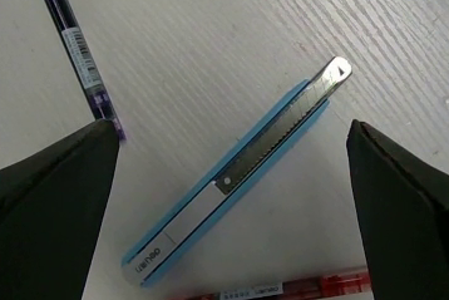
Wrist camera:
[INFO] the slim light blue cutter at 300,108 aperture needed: 1.9 centimetres
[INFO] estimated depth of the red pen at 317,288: 22.3 centimetres
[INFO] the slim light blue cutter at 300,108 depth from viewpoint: 22.8 centimetres
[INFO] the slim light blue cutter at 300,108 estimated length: 14.5 centimetres
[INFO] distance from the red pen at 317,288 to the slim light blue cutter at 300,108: 8.2 centimetres
